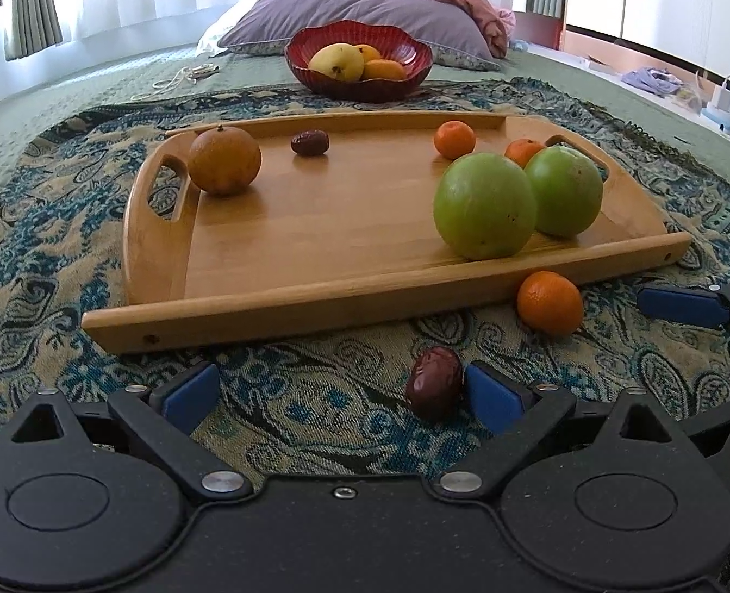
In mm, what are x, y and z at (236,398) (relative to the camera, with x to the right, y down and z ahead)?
(-51, 42, 154)

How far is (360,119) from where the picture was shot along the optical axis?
360mm

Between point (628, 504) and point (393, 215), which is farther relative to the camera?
point (393, 215)

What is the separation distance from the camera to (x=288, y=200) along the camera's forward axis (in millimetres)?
262

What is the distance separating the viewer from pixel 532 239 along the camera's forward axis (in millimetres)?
238

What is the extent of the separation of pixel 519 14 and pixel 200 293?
1.913 meters

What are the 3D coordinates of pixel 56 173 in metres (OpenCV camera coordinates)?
(-0.323, -0.123, 0.319)

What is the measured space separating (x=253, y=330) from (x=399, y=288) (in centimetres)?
6.6

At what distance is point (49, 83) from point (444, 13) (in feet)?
4.724

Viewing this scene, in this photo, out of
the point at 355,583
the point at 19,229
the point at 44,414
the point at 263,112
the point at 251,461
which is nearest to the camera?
the point at 355,583

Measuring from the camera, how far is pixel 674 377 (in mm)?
163

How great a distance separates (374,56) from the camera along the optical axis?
532 mm

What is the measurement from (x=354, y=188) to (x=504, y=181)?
0.119m

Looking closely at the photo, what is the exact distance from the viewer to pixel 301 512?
0.182ft

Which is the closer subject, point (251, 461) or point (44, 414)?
point (44, 414)

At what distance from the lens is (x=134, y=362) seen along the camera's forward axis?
0.162 m

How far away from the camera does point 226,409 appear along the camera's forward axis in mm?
150

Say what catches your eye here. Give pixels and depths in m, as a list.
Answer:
- dark date (435,383): 0.145 m
- patterned cloth (319,413): 0.152 m
